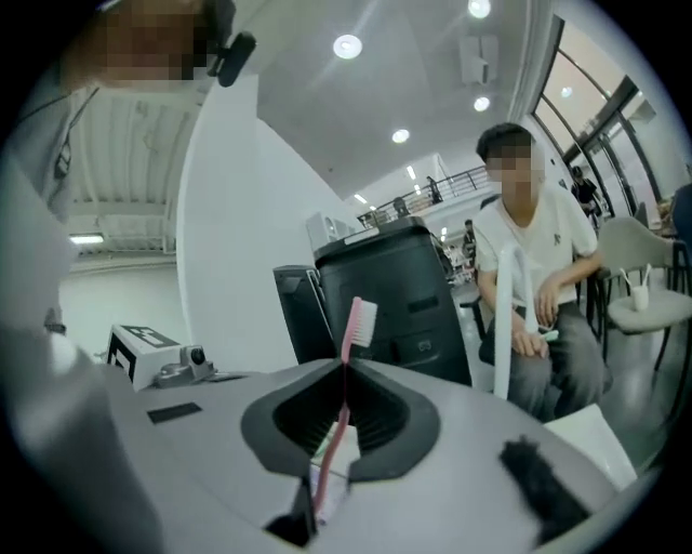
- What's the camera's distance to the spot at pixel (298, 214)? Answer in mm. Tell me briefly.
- From where the picture was taken, the spot at pixel (298, 214) is about 2013 mm away.
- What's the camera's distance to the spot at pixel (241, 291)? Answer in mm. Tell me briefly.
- From where the picture was taken, the spot at pixel (241, 291) is about 370 mm away.
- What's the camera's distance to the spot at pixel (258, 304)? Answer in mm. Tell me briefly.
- From where the picture was taken, the spot at pixel (258, 304) is about 403 mm away.
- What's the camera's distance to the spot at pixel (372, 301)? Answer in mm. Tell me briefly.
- From where the picture was taken, the spot at pixel (372, 301) is about 614 mm away.
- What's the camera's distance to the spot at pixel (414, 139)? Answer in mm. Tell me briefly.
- From where the picture was taken, the spot at pixel (414, 139) is about 3877 mm away.
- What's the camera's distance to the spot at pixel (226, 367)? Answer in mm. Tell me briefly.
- From where the picture was taken, the spot at pixel (226, 367) is about 288 mm away.
